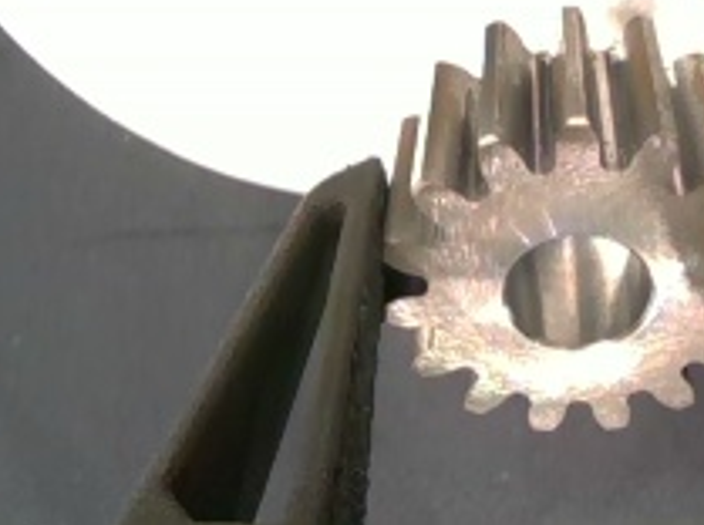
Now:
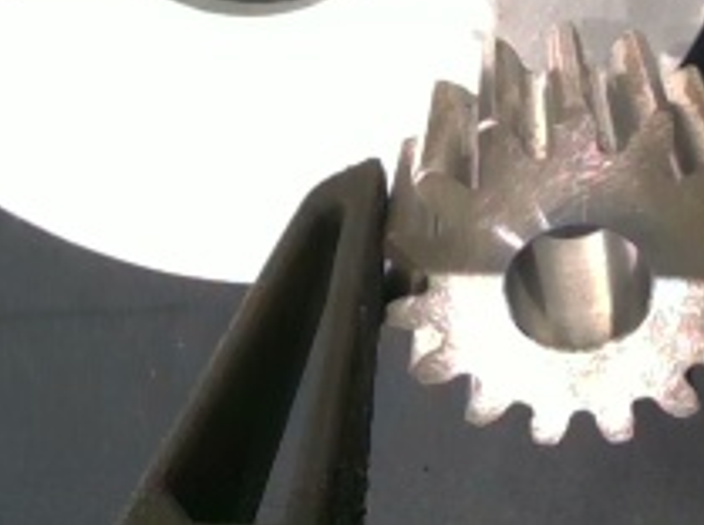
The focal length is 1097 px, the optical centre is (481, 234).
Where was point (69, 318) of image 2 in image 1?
[173, 237]
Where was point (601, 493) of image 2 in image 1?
[688, 421]
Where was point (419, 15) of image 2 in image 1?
out of view
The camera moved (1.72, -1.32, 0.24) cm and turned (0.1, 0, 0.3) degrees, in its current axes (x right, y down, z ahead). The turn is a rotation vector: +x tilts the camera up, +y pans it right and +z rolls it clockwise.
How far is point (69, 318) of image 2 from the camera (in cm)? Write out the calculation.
In image 1: (173, 237)
Lens distortion: small
Without the rotation = (173, 237) rotated by (-0.1, 0, -0.3) degrees = (173, 241)
Shift in x = 173 - 69 = 104 px
Pixels from centre = 173 - 481 = -308 px
Depth = (focal length * move right - pixels from centre * move ahead) / shift = (1097 * 1.72 - (-308) * 0.24) / 104 = (1886.84 - (-73.92)) / 104 = 1960.76 / 104 = 18.9 cm
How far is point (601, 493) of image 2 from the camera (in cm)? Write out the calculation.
In image 1: (688, 421)
Lens distortion: small
Without the rotation = (688, 421) rotated by (-0.1, 0, -0.3) degrees = (689, 422)
Shift in x = 689 - 601 = 88 px
Pixels from centre = 689 - 481 = 208 px
Depth = (focal length * move right - pixels from centre * move ahead) / shift = (1097 * 1.72 - 208 * 0.24) / 88 = (1886.84 - 49.92) / 88 = 1836.92 / 88 = 20.9 cm
